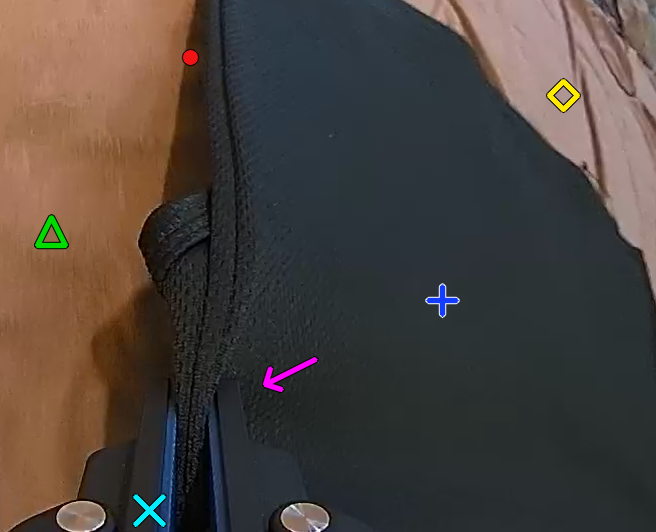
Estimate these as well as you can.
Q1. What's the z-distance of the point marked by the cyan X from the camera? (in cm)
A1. 7.5 centimetres

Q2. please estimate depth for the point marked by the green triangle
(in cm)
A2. 15.9 centimetres

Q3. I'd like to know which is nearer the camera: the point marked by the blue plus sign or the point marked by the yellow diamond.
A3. the point marked by the blue plus sign

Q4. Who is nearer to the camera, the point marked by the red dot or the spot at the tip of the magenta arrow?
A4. the spot at the tip of the magenta arrow

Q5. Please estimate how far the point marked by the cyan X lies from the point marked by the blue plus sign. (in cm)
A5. 15.6 centimetres

